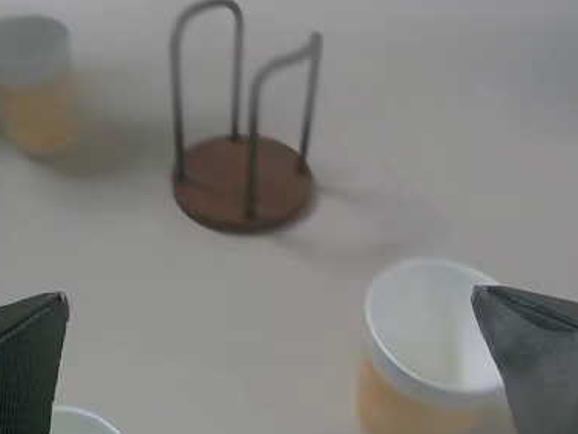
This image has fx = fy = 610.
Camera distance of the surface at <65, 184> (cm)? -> 43.3
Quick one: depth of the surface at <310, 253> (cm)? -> 41.2
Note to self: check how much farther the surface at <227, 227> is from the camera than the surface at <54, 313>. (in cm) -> 32.7
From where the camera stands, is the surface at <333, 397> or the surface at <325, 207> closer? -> surface at <333, 397>
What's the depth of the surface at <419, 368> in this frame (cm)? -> 28.1
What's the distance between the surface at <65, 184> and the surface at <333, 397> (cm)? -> 24.6
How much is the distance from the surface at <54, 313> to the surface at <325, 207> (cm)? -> 36.2
